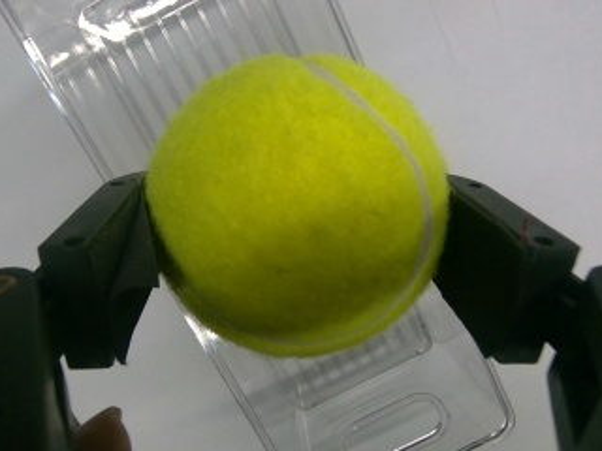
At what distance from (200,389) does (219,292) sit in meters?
0.174

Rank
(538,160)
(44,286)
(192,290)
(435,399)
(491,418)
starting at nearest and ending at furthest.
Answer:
(44,286)
(192,290)
(491,418)
(435,399)
(538,160)

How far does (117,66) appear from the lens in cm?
19.4

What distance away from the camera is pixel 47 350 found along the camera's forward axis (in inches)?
2.30

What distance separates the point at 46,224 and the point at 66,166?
0.109 ft

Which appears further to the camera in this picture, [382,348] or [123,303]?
[382,348]

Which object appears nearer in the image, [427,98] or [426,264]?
[426,264]

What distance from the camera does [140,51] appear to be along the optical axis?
0.195 m

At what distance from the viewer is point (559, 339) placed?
0.080m

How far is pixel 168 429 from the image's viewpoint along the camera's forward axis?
23.6 centimetres

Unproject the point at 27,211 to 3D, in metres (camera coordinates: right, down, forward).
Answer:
(-0.143, -0.007, 0.201)

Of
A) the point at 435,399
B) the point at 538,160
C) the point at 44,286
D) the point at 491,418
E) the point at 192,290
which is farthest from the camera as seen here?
the point at 538,160

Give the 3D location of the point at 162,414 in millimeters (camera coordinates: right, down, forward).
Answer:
(-82, 112, 234)

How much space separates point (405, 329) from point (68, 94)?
8.81 inches

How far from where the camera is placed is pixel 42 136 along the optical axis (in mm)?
195

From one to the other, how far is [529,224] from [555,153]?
0.599 feet

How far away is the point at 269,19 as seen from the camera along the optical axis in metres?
0.201

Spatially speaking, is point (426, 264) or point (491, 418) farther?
point (491, 418)

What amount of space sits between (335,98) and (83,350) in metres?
0.071

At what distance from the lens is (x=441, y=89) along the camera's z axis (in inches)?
8.68

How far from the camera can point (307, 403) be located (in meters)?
0.246

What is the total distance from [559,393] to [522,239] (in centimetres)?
2.8

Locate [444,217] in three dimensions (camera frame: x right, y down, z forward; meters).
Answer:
(0.033, -0.002, 0.097)
